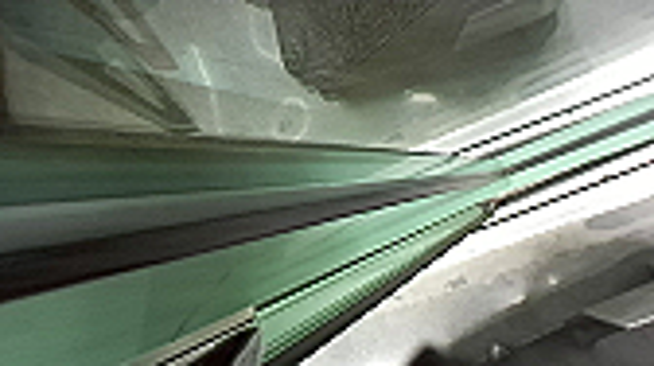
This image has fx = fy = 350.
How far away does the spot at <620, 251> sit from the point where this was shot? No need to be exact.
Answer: 77 cm.
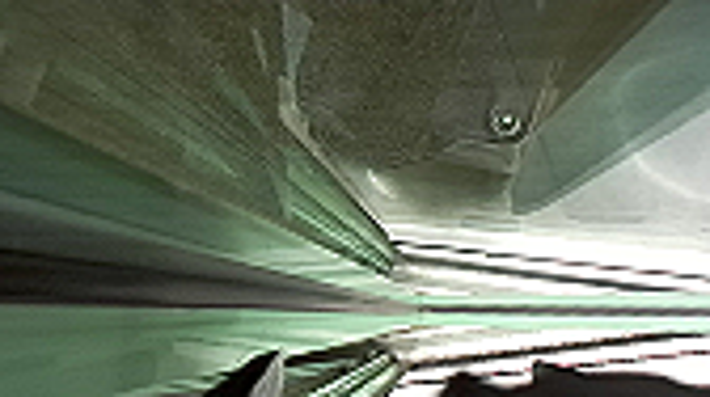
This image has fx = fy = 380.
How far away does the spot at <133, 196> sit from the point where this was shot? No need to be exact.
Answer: 16 cm.
